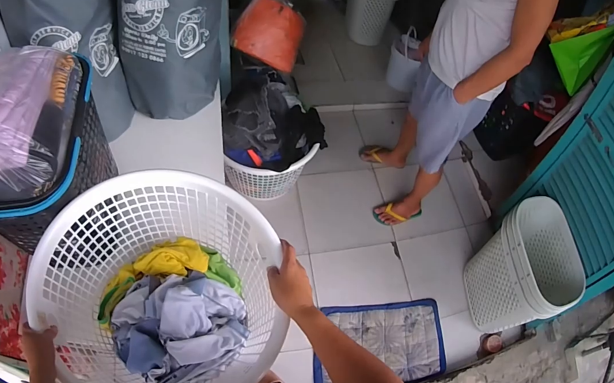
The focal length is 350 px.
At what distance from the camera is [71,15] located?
63.7 cm

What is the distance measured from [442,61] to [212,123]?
0.75 m

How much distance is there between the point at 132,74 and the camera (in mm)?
915

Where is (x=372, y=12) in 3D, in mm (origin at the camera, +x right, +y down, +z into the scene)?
(426, -1034, 1880)

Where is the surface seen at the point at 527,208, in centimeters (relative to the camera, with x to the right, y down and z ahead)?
(90.9, 10.6, 124.3)

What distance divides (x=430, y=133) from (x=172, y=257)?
31.93 inches

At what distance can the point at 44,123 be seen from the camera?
0.49m

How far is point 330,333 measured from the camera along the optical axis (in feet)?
1.48

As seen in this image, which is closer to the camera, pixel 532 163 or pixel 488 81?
pixel 488 81

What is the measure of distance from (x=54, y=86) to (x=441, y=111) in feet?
3.23

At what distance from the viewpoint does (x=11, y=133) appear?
1.338ft

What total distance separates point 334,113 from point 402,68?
47.2 cm

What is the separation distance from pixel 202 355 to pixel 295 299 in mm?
282

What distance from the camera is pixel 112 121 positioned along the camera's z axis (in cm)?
92.0

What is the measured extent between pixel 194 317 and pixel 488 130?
1668 mm

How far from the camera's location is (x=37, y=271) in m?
0.47

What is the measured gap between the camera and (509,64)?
0.74 meters

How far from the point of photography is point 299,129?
4.359 feet

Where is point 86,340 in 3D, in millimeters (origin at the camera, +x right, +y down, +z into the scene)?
(-413, 320, 557)
